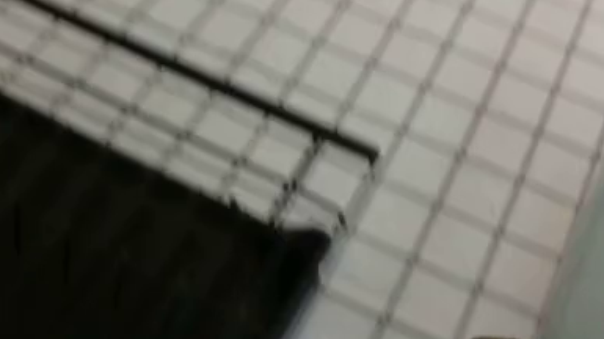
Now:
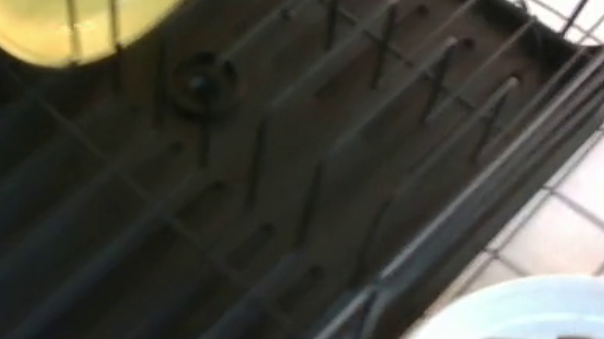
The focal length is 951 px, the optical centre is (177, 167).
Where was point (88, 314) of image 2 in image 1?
out of view
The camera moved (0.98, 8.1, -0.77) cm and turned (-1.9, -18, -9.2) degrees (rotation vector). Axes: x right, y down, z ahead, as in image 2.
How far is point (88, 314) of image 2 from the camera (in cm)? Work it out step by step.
Match in image 1: out of view, so can't triangulate
Estimated depth ≈ 41.4 cm
